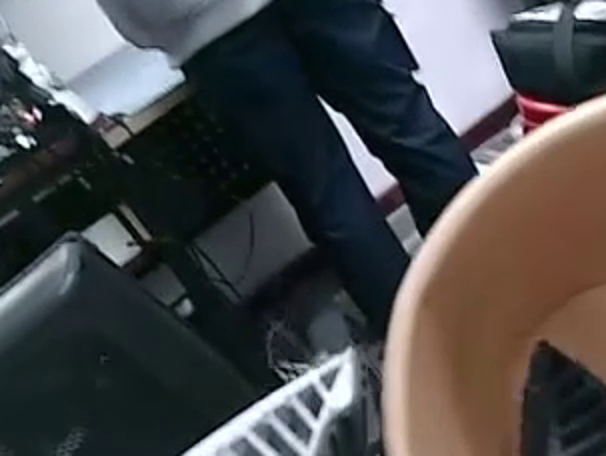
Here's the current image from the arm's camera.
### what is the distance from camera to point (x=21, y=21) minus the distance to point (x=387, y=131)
Behind point (x=387, y=131), at a greater camera distance, sits point (x=21, y=21), by 0.46 m.

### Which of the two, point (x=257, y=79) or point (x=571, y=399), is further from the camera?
Depth comparison of point (x=257, y=79) and point (x=571, y=399): the farther is point (x=257, y=79).

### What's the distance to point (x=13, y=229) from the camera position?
The z-distance from the camera to point (x=13, y=229) is 1.22 m.

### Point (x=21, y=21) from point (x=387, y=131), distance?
The Euclidean distance from point (x=21, y=21) to point (x=387, y=131) measures 0.85 m.

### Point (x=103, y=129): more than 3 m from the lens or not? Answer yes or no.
No.

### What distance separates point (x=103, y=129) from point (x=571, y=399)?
The 3D distance between point (x=103, y=129) and point (x=571, y=399) comes to 1.15 m.

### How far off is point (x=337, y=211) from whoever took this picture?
From where the picture was taken, point (x=337, y=211) is about 1.39 m away.

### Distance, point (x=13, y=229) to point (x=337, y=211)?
The Euclidean distance from point (x=13, y=229) to point (x=337, y=211) measures 0.45 m.

